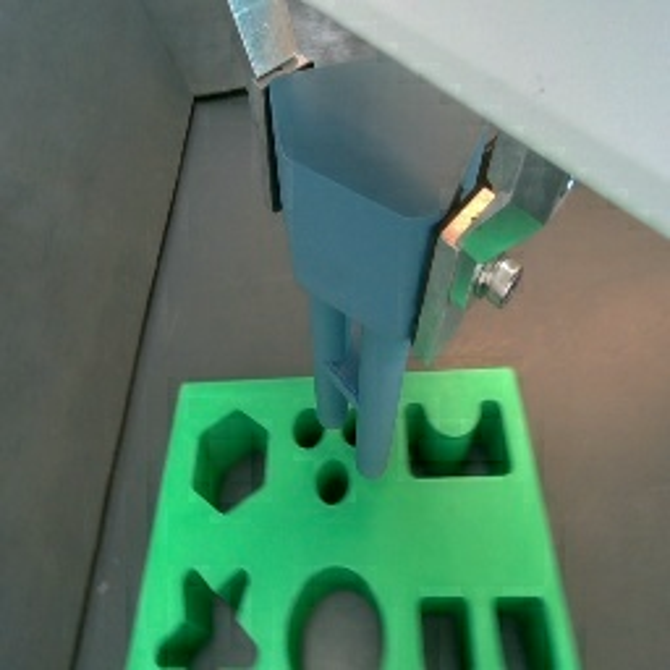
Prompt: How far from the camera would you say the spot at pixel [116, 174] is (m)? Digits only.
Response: 0.410

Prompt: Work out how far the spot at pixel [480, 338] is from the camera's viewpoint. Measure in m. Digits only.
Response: 0.343

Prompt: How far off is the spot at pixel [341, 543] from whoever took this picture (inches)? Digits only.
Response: 9.2

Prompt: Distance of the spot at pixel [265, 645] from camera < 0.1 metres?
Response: No.

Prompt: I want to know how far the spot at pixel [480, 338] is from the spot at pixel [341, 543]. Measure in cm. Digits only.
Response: 18.4

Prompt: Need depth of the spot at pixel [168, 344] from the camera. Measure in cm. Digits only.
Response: 37.4

